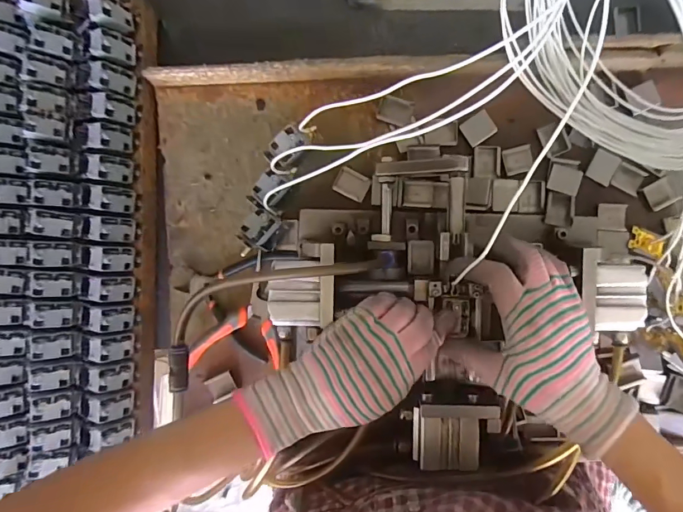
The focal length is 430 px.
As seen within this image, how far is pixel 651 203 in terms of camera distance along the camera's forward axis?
38.7 centimetres

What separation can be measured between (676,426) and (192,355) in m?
0.490

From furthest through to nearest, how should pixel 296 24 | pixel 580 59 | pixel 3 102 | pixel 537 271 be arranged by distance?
pixel 296 24
pixel 3 102
pixel 580 59
pixel 537 271

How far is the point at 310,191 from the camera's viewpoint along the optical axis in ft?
1.409

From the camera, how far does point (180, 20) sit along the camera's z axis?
18.87 inches

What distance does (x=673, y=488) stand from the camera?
0.854 feet

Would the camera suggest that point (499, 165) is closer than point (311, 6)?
Yes

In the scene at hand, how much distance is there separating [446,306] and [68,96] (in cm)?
40.4

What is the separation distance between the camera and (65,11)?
0.433 metres

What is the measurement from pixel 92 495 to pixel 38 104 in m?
0.337

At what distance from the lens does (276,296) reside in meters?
0.369

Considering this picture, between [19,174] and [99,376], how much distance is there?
0.203 metres

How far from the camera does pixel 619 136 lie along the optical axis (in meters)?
0.344

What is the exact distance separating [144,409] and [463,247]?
0.360 meters

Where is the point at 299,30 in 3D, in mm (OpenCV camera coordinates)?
(-44, -257, 489)

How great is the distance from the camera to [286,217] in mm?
437

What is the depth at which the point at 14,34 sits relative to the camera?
0.438 m

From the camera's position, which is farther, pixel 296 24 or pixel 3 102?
pixel 296 24

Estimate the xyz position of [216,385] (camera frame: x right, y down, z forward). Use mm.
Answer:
(-124, 133, 465)

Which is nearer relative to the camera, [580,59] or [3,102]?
[580,59]

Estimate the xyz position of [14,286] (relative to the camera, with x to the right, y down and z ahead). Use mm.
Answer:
(-302, 28, 447)

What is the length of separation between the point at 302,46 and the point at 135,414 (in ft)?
1.413

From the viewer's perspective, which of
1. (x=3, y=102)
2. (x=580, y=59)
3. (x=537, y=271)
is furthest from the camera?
(x=3, y=102)
